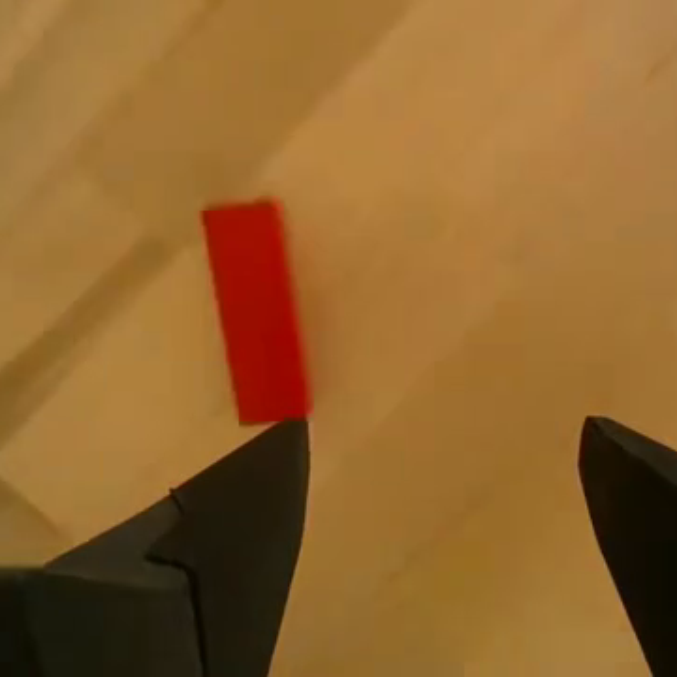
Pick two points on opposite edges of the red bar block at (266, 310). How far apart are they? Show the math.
True size: about 2.8 cm
Opposite edges: (218, 319), (296, 306)
Size in pixels = sqrt((296 - 218)^2 + (319 - 306)^2) = 79 px
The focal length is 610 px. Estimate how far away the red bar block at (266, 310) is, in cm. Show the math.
Distance = focal length * true size / size in pixels = 610 * 2.8 / 79 = 21.6 cm
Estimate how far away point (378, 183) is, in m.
0.226
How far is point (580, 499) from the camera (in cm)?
24.8
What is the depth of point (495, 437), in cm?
24.2
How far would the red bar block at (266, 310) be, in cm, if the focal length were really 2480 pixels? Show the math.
Distance = focal length * true size / size in pixels = 2480 * 2.8 / 79 = 87.9 cm
